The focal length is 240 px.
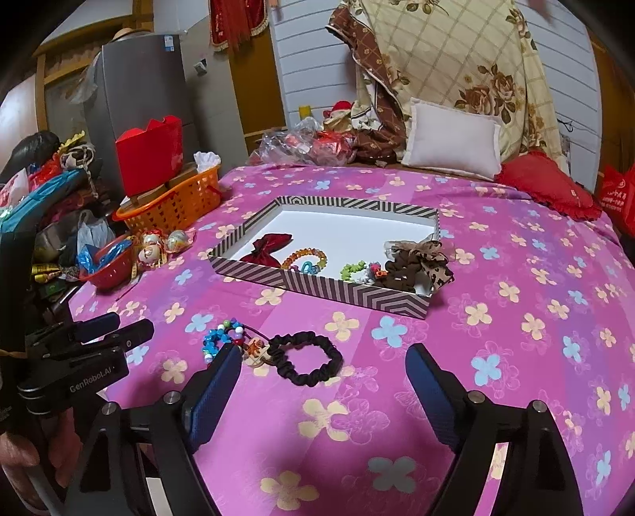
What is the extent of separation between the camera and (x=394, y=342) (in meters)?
0.24

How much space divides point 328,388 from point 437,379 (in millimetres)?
149

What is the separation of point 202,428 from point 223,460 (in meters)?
0.15

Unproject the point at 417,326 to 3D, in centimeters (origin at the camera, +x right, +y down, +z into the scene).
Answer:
(10.8, 4.9, 25.2)

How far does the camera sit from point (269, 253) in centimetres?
39.6

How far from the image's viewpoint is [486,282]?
11.22 inches

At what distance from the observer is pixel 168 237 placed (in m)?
0.49

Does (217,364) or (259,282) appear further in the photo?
(259,282)

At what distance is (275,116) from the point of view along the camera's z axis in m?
1.17

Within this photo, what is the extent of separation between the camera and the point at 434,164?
0.78 m

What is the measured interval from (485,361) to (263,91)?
156.0 cm

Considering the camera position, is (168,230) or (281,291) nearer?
(281,291)

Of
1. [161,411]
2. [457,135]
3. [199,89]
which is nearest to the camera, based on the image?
[161,411]

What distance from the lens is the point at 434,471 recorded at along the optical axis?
0.445 ft

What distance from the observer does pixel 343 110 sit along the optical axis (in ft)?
3.09

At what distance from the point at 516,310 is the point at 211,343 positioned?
14.85 inches

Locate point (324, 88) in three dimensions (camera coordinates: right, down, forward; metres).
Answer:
(0.024, -1.000, 0.977)
